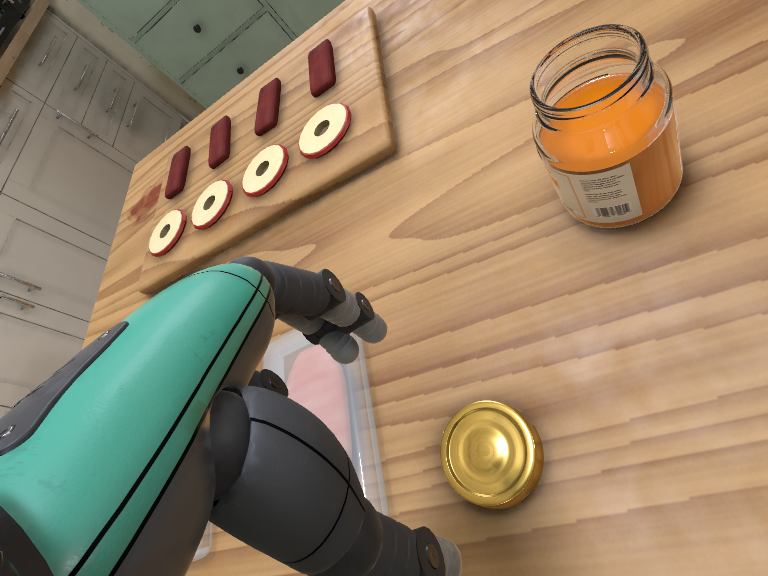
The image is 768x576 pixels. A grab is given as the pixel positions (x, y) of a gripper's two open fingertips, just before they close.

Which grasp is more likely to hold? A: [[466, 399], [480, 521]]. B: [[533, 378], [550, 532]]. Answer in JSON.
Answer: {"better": "A", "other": "slips"}

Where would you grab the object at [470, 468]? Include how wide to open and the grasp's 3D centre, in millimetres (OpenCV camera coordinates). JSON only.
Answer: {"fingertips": [[472, 523], [511, 389]], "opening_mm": 81, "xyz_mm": [65, 100, 276]}

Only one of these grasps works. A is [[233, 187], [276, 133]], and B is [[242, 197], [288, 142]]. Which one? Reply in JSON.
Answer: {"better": "B", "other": "slips"}

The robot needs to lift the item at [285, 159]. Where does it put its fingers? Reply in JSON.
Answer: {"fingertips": [[243, 202], [291, 142]]}

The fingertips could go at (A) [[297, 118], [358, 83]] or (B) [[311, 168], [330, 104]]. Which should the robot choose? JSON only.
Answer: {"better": "B", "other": "misses"}

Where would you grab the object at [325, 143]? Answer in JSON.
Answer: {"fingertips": [[298, 163], [355, 102]]}

